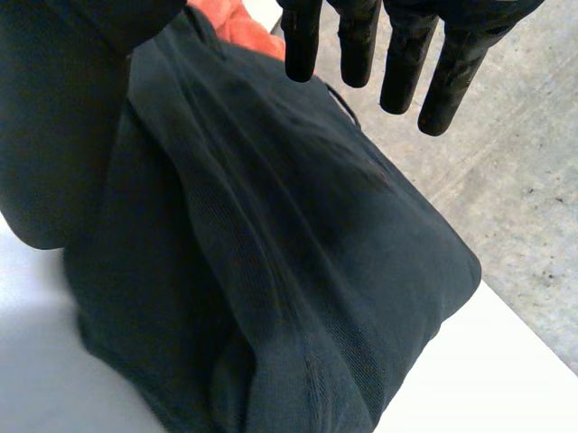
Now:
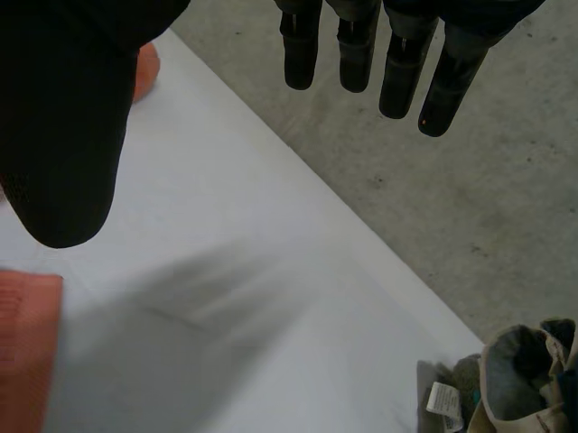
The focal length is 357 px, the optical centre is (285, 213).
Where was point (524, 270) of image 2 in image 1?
out of view
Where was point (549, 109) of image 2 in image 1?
out of view
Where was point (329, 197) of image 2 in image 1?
[487, 291]
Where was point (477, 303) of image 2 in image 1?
out of view
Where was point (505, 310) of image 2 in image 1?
out of view
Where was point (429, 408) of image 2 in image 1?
out of view
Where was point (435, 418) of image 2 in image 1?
out of view
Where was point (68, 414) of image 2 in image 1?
out of view
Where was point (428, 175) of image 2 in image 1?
out of view
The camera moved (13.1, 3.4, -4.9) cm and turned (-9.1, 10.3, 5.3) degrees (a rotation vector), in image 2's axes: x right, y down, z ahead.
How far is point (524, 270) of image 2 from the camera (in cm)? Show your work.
Match in image 1: out of view, so can't triangulate
Depth by eye ~ 57.8 cm
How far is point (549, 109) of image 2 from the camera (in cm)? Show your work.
Match in image 1: out of view, so can't triangulate
Depth by eye ~ 53.6 cm
